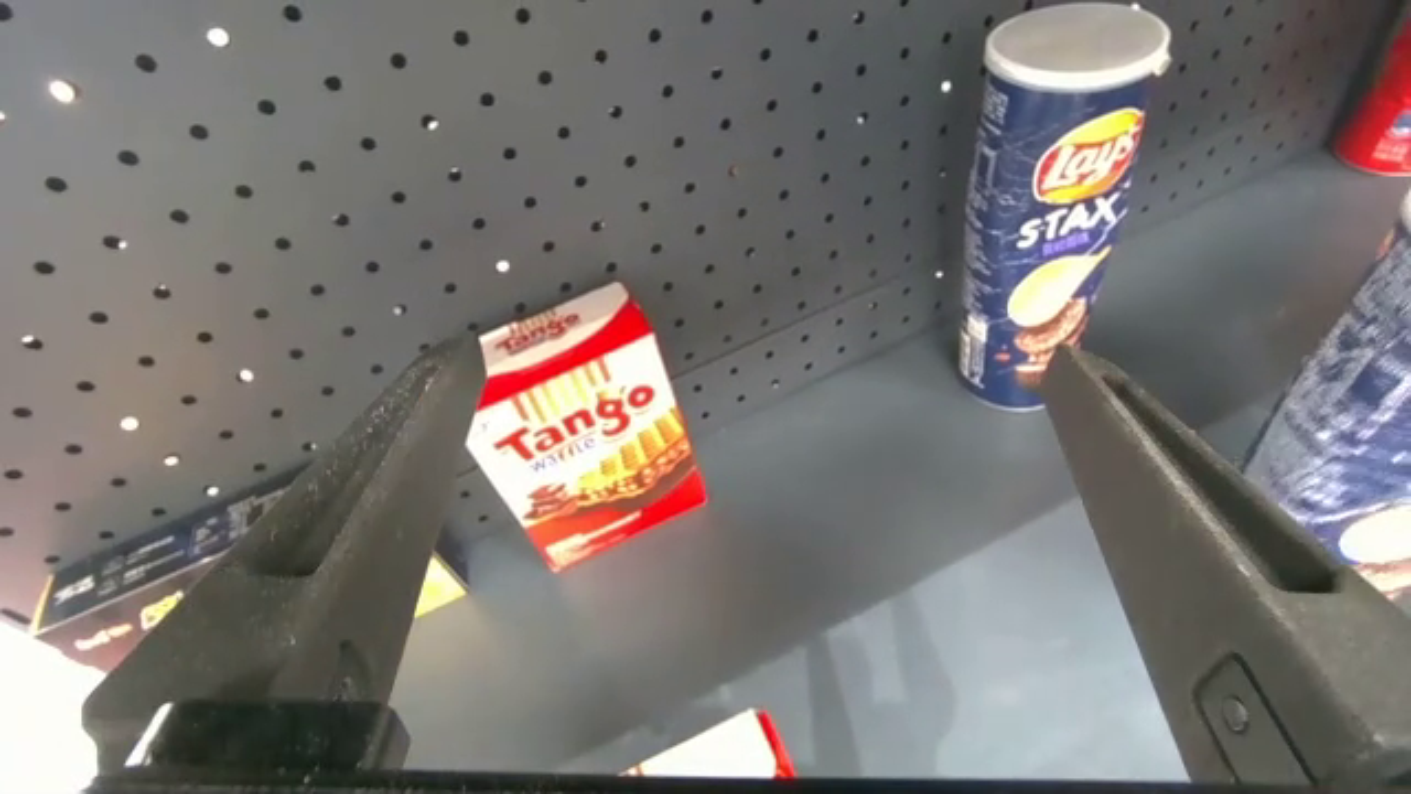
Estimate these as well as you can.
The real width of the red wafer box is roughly 10.0 centimeters.
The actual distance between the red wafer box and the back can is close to 25.0 centimeters.
